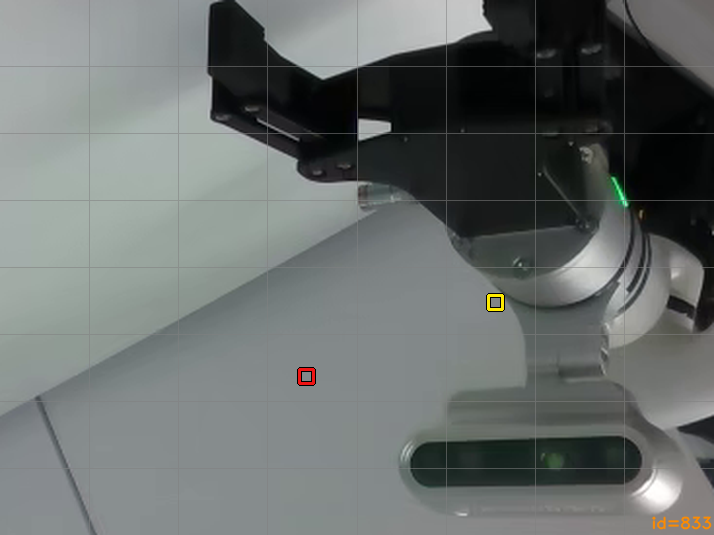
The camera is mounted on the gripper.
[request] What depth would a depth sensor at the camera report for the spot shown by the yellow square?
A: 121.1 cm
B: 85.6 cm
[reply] B
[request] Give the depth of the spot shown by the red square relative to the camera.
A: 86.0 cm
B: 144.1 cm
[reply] A
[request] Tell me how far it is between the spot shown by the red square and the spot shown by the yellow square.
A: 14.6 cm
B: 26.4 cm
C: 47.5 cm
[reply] A
